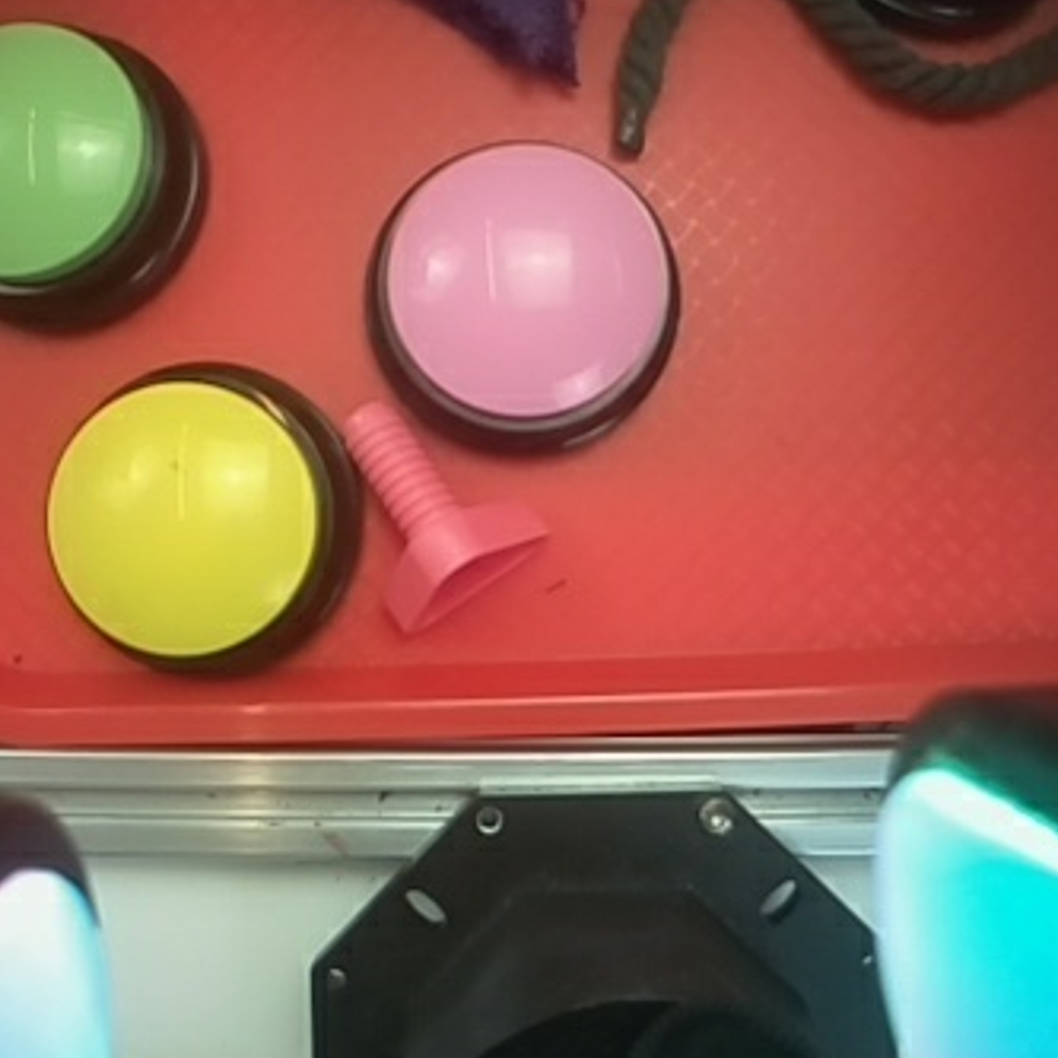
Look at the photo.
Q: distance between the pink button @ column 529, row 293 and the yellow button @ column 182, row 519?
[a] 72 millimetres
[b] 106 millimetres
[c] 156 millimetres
b
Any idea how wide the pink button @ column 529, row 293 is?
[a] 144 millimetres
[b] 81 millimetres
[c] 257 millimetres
b
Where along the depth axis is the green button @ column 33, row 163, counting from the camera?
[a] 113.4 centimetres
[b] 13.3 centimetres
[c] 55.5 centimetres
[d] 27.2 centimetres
d
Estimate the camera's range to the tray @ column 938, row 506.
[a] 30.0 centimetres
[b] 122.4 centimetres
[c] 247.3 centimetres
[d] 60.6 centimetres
a
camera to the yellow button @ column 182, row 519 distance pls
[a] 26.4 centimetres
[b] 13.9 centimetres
a
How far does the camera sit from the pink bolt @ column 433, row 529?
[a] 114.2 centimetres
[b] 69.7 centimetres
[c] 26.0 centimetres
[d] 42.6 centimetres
c
